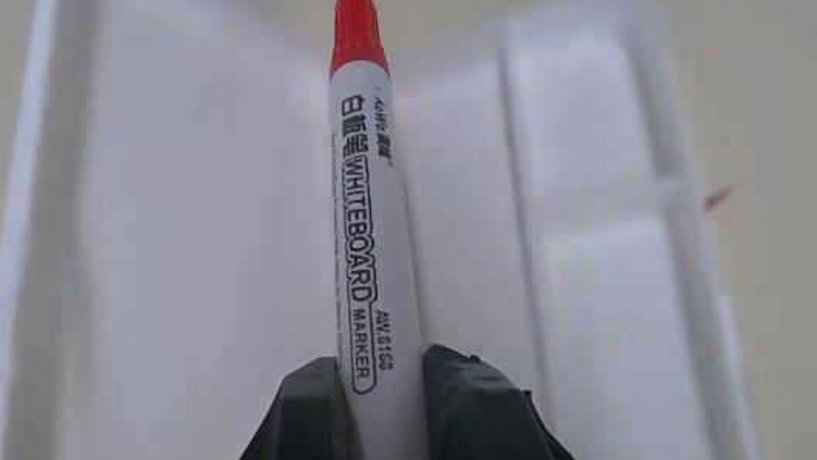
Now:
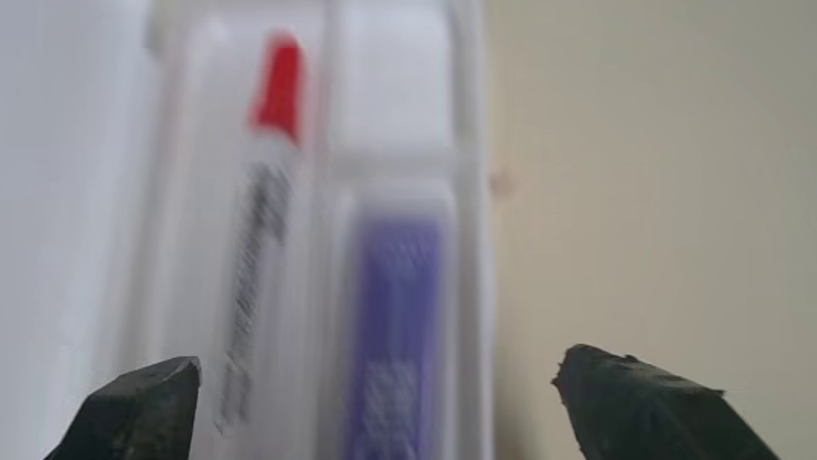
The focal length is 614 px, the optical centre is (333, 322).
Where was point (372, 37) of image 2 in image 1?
[550, 83]
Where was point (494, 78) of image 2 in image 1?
[690, 95]
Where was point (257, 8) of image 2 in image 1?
[431, 79]
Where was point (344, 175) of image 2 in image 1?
[546, 228]
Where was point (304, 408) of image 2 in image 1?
hidden
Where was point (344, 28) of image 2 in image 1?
[519, 80]
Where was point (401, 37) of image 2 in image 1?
[580, 76]
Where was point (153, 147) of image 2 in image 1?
hidden
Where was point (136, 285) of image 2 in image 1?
hidden
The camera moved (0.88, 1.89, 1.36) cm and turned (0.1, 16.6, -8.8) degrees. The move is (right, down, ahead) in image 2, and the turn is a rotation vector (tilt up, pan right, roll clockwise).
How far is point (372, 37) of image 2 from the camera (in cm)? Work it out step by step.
Same point in image 1: (550, 83)
Lens distortion: small
With the camera's turn undone = (550, 83) rotated by (-0.1, -16.6, 8.8) degrees = (395, 120)
Parallax in y = 120 - 37 = 83 px
Pixels from centre = 120 - 322 = -202 px
Depth = (focal length · move down - pixels from centre · move ahead) / parallax = (614 · 1.89 - (-202) · 1.36) / 83 = (1160.46 - (-274.72)) / 83 = 1435.18 / 83 = 17.3 cm
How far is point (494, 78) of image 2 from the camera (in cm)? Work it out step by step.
Same point in image 1: (690, 95)
Lens distortion: small
With the camera's turn undone = (690, 95) rotated by (-0.1, -16.6, 8.8) degrees = (507, 161)
Parallax in y = 161 - 78 = 83 px
Pixels from centre = 161 - 322 = -161 px
Depth = (focal length · move down - pixels from centre · move ahead) / parallax = (614 · 1.89 - (-161) · 1.36) / 83 = (1160.46 - (-218.96)) / 83 = 1379.42 / 83 = 16.6 cm
